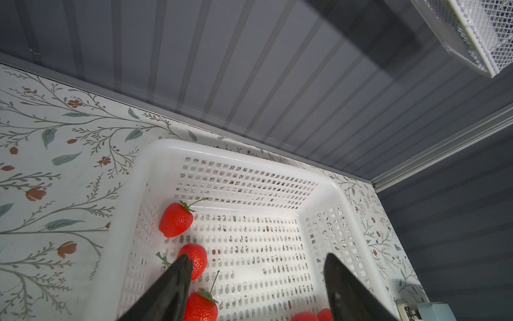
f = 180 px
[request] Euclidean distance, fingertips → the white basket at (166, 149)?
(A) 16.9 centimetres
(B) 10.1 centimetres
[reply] A
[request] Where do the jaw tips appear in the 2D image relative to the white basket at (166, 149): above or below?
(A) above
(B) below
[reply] B
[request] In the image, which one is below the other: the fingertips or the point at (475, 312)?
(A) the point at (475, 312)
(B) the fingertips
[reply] A
